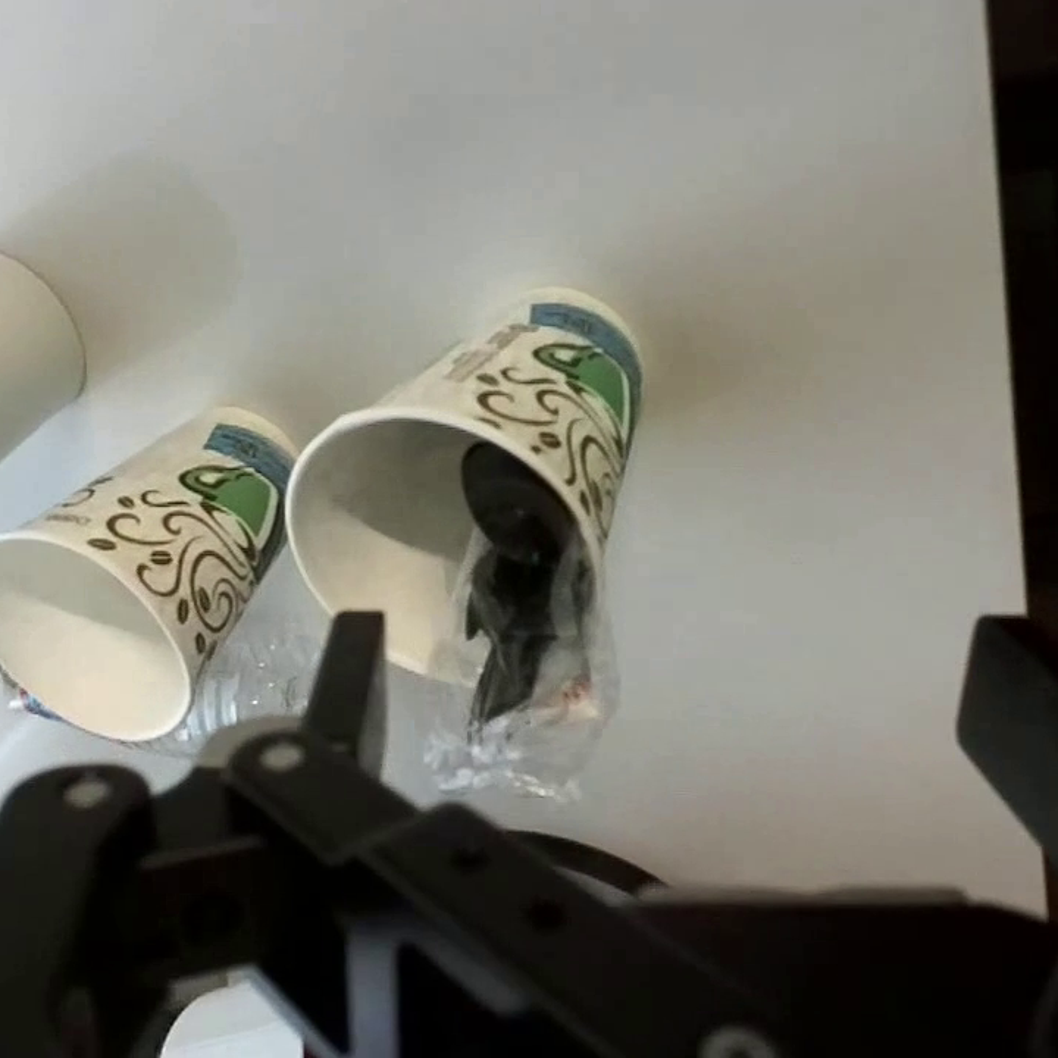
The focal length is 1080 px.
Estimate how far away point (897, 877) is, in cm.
43.7
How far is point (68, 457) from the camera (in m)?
0.476
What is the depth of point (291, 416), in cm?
41.7
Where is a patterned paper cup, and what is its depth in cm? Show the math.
Location: (131, 541)
Endpoints: (100, 477), (208, 661)
Span in the image = √((208 - 100)² + (661 - 477)²) = 213 px
Real span ≈ 7.2 cm
Distance = focal length × real span / span in the image = 1080 × 7.2 / 213 = 36.5 cm
